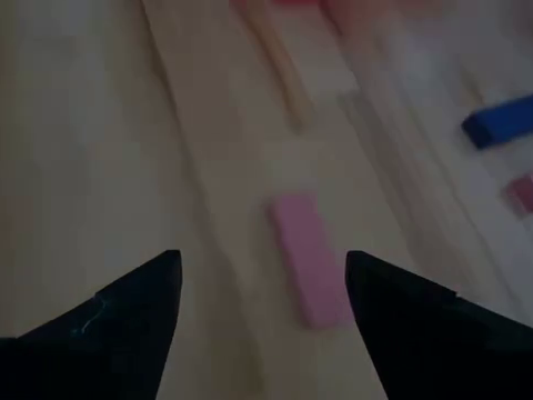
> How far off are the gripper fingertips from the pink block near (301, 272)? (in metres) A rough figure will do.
About 0.11 metres.
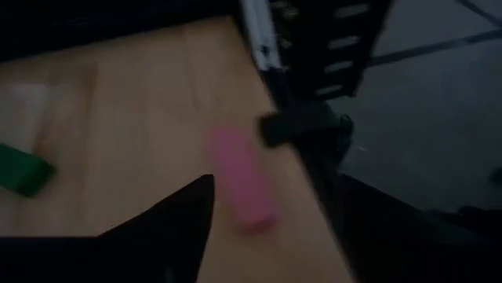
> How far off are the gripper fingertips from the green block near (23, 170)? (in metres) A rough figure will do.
About 0.18 metres.
